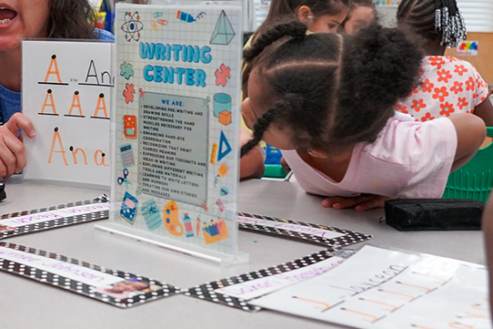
whether the point at x=304, y=51 is farther from the viewer than the point at x=210, y=78
(Y/N)
Y
whether the point at x=316, y=78 is farther from the viewer than the black and white checkered border mat at x=62, y=279
(Y/N)
Y
What depth would a depth sensor at the camera report for the acrylic sign holder at x=176, y=127?
1.38 m
How far is it from the acrylic sign holder at x=176, y=127 over to the black and white checkered border mat at x=62, y=279?
0.24 m
